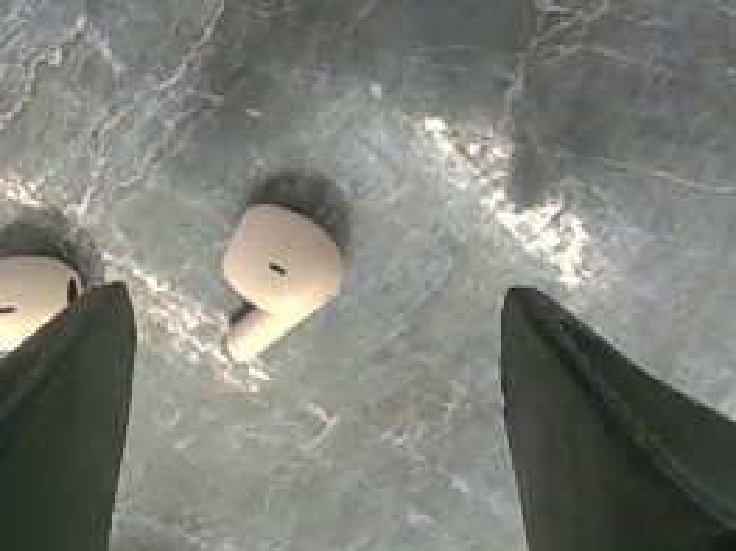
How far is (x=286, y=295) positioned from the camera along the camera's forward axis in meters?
0.163

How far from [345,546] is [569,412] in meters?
0.110

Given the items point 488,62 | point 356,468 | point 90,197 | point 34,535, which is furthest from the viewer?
point 356,468

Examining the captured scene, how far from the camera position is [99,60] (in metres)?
0.157

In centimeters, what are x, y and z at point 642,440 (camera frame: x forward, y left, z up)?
(9.3, -2.3, -1.3)

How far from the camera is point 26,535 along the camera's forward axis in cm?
9.6

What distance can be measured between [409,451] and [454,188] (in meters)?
0.054

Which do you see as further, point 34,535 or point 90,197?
point 90,197

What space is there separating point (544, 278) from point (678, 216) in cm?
2.2

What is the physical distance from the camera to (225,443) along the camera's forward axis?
0.652 ft

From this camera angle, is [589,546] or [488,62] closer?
[589,546]

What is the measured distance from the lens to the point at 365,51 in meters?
0.151

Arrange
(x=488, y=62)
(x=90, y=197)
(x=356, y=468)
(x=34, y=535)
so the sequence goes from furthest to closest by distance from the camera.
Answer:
(x=356, y=468), (x=90, y=197), (x=488, y=62), (x=34, y=535)

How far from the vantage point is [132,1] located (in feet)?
0.494

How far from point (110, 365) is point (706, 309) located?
90mm

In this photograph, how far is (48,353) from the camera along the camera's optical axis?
0.115 meters

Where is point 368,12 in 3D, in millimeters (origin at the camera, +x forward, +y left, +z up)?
(148, 0, 36)

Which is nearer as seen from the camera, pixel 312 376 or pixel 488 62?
pixel 488 62

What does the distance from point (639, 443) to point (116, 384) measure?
6.8cm

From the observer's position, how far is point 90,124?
0.163 m

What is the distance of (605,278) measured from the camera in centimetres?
16.8

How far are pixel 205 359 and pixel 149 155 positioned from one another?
1.57 inches

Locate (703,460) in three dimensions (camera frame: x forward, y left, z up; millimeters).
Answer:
(89, -27, -14)
